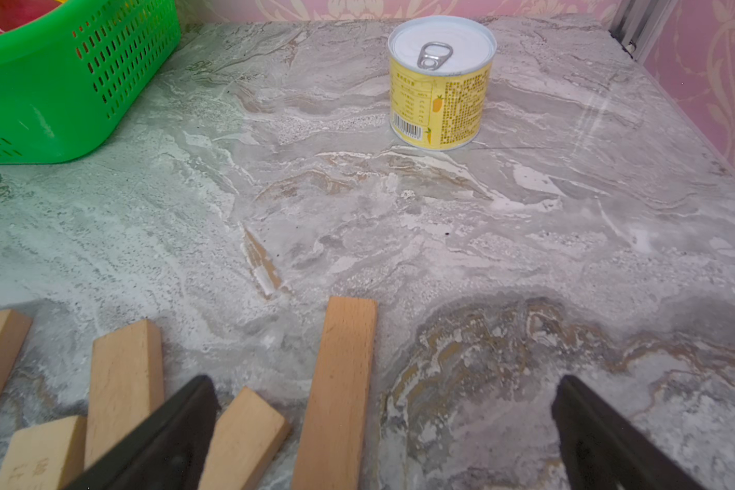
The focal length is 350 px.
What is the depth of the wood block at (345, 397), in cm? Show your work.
True span ~ 2.4 cm
Edges: (309, 394), (367, 400)
Apparent span = sqrt((367 - 309)**2 + (400 - 394)**2) = 58 px
Distance from the camera = focal length * true span / apparent span = 350 * 2.4 / 58 = 14.5 cm
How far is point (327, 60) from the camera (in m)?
0.351
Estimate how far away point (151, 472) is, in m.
0.072
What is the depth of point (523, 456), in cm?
14.6
